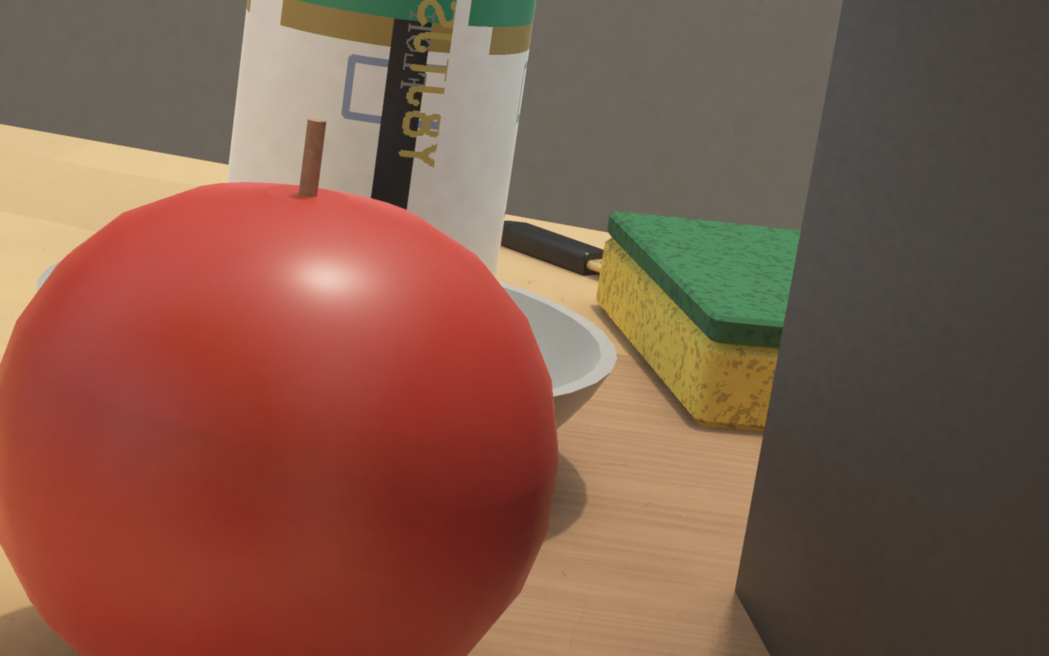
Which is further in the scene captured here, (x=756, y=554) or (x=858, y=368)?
(x=756, y=554)

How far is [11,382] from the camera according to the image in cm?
27.5

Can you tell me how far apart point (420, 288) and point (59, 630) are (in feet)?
0.214

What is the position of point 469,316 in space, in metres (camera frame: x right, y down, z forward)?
(-0.007, -0.001, 0.274)

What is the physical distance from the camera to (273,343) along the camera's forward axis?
0.259m

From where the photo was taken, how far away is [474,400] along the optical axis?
269 millimetres

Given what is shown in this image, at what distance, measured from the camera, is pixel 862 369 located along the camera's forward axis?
311 mm

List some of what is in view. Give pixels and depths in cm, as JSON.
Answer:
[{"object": "plug", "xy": [551, 248], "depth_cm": 58.6}]

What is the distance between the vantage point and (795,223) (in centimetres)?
290.8

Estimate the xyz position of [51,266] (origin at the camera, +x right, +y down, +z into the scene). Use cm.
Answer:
(-8.9, -1.1, 40.2)

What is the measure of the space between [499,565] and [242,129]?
9.83 inches

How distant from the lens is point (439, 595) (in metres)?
0.269

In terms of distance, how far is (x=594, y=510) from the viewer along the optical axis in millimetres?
397

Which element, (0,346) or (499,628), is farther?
(0,346)

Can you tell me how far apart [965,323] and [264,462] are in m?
0.090

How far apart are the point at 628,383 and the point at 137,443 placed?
236 mm

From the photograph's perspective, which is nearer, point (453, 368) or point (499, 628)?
point (453, 368)

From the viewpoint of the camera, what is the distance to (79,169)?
0.618 meters
